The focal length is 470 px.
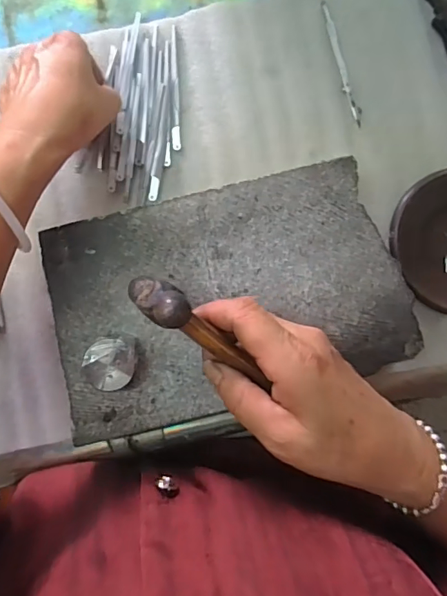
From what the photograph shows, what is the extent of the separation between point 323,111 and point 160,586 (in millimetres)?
339

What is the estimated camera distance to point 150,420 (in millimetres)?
337

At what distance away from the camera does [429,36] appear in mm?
369

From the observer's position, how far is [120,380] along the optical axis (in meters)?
0.313

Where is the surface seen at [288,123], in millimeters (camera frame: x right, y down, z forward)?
(54, -145, 378)

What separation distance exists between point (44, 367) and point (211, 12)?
0.321m

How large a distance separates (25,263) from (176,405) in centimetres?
16.7

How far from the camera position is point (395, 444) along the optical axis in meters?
0.262

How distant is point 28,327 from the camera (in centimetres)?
38.5

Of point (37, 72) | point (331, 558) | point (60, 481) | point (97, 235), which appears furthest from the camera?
point (60, 481)

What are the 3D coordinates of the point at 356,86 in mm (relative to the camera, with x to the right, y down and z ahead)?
(108, -173, 372)

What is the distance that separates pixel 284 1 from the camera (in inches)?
14.42

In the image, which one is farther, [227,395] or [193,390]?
[193,390]

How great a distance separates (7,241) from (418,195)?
30.1 cm

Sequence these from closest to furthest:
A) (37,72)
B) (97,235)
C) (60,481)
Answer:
(37,72)
(97,235)
(60,481)

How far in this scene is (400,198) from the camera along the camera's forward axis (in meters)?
0.377

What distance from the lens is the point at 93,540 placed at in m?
0.277

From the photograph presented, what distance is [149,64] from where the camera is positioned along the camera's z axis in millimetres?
365

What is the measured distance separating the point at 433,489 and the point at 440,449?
0.080 ft

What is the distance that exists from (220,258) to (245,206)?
0.134 feet

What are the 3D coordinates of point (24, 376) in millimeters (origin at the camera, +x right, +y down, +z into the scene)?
(-161, 61, 388)

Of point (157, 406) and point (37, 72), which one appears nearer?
point (37, 72)

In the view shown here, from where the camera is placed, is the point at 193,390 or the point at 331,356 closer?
the point at 331,356
